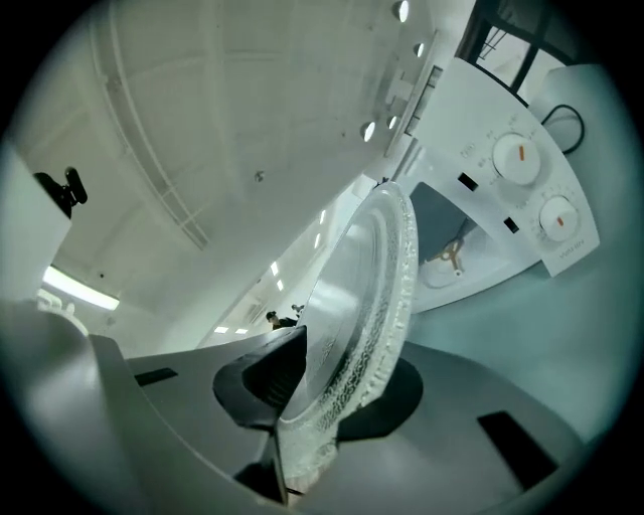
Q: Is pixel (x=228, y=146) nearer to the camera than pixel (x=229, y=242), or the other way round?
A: Pixel (x=228, y=146)
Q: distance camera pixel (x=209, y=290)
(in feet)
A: 8.0 ft
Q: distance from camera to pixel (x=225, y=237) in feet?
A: 9.0 ft
